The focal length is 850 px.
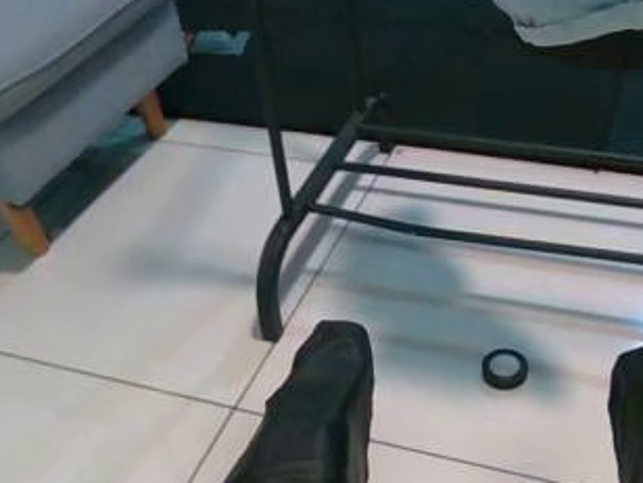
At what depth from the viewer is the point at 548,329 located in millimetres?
1106

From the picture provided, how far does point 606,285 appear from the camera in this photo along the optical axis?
116.0 centimetres

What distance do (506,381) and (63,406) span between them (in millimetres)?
576

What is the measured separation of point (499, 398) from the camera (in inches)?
40.49

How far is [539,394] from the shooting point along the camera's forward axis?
3.350 feet

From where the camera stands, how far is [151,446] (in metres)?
1.065

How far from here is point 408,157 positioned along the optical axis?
148.9 cm

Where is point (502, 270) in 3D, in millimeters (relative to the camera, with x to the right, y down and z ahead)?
(263, 43, 1214)

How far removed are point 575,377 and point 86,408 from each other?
63.1 cm

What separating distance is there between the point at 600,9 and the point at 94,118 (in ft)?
2.853

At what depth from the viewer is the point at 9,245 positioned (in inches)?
56.29

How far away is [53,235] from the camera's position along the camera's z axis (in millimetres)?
1440

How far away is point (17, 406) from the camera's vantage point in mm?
1152

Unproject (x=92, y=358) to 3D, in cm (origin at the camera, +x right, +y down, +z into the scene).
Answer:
(-31.2, 16.3, 120.1)

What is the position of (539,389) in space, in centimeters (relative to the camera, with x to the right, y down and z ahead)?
(27.2, 18.5, 102.7)

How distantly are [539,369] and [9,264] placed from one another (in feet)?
2.784
